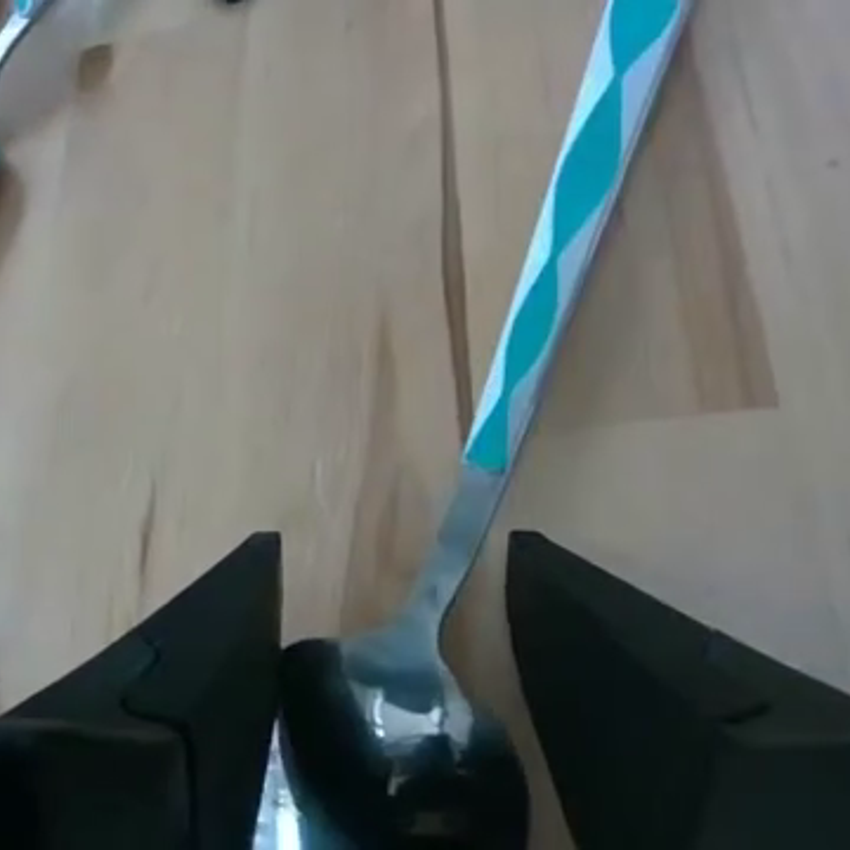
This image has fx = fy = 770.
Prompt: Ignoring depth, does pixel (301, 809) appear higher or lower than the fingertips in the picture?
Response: Lower.

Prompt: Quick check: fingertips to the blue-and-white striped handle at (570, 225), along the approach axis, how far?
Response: About 2.6 centimeters.

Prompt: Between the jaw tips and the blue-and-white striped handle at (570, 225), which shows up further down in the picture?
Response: The jaw tips.

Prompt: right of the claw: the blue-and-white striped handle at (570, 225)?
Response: Yep.

